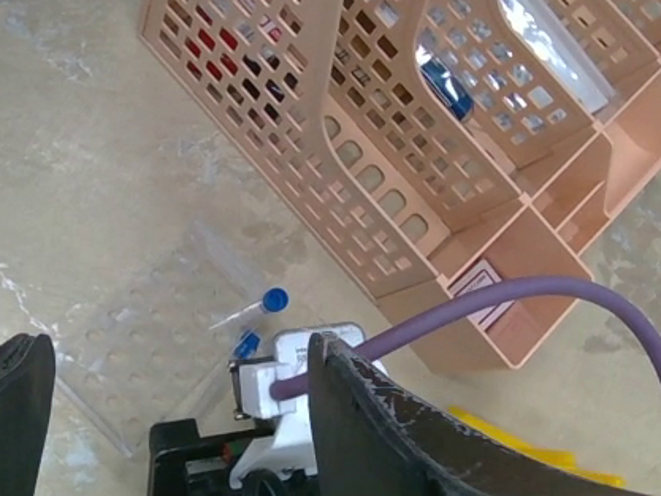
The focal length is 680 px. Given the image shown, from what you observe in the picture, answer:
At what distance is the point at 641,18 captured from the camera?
1.899ft

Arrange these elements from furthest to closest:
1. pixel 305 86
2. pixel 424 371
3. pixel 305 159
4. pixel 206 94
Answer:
pixel 424 371 > pixel 206 94 > pixel 305 159 > pixel 305 86

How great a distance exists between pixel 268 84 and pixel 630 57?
274 millimetres

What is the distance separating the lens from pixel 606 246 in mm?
564

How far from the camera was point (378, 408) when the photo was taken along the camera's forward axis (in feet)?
0.33

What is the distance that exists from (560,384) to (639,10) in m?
0.30

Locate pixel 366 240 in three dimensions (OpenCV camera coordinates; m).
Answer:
(0.021, -0.005, 0.435)

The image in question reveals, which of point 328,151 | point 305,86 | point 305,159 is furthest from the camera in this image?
point 305,159

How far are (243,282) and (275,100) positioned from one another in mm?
125

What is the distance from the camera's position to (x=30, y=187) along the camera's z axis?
1.360 ft

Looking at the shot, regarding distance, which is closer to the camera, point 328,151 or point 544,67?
point 328,151

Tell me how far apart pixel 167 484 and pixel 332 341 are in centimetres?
20.5

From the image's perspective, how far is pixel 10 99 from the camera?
0.42 metres

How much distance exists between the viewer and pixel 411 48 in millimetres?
413

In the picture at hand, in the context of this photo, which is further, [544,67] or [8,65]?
[544,67]

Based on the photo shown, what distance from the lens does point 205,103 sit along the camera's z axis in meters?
0.46

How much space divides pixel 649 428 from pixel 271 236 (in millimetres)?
312

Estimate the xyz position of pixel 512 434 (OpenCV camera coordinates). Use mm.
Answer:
(123, 129, 501)

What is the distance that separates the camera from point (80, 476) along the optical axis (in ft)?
1.28

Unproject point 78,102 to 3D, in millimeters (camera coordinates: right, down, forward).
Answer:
(-170, -99, 437)

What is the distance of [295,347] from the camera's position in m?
0.27

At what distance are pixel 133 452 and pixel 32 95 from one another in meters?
0.24

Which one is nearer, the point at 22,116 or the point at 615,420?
the point at 22,116
